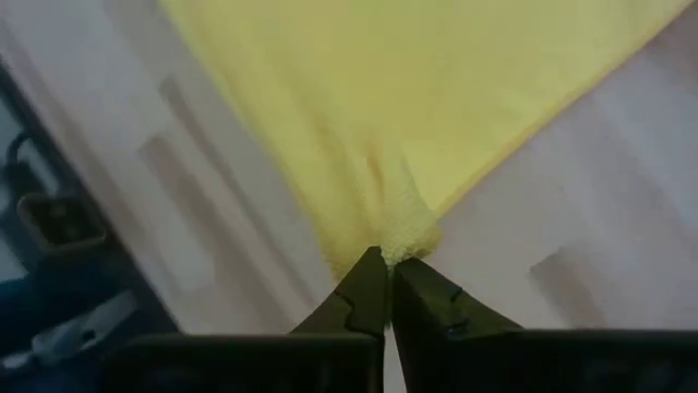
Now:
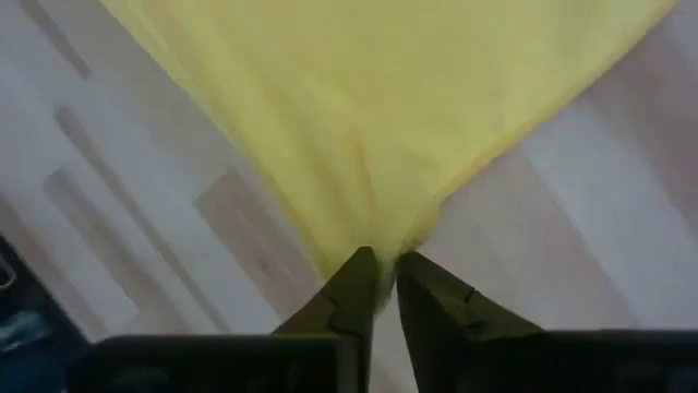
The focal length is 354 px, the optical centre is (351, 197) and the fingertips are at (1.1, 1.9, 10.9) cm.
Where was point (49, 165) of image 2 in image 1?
[147, 131]
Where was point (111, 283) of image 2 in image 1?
[191, 242]
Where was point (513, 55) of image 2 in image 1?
out of view
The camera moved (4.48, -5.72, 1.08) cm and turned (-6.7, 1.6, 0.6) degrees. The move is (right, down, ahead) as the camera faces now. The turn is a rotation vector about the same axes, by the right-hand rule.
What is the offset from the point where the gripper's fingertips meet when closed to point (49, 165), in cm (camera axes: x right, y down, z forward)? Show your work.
Match in image 1: (147, 131)
Lens distortion: small
With the camera's turn undone = (147, 131) rotated by (6.7, -1.6, -0.6) degrees = (126, 88)
Disparity in x = 126 - 49 = 77 px
Pixels from centre = 126 - 351 = -225 px
Depth = (focal length * move right - pixels from centre * move ahead) / disparity = (354 * 4.48 - (-225) * 1.08) / 77 = (1585.92 - (-243)) / 77 = 1828.92 / 77 = 23.8 cm
Right of the camera: about -20.6 cm
Down from the camera: about -2.2 cm
From the fingertips = (right, down, depth) - fingertips = (-20.6, -2.2, 23.8) - (1.1, 1.9, 10.9) = (-21.7, -4.1, 12.9) cm
Between the fingers? no
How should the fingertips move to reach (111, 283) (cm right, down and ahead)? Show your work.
Match in image 1: (191, 242)
Lens distortion: small
With the camera's turn undone = (191, 242) rotated by (6.7, -1.6, -0.6) degrees = (181, 202)
Disparity in y = 202 - 283 = -81 px
Pixels from centre = 202 - 197 = 5 px
Depth = (focal length * move down - pixels from centre * move ahead) / disparity = (354 * (-5.72) - 5 * 1.08) / (-81) = (-2024.88 - 5.4) / (-81) = -2030.28 / (-81) = 25.1 cm
Right of the camera: about -17.2 cm
Down from the camera: about 6.1 cm
From the fingertips = (right, down, depth) - fingertips = (-17.2, 6.1, 25.1) - (1.1, 1.9, 10.9) = (-18.3, 4.2, 14.2) cm
Between the fingers? no
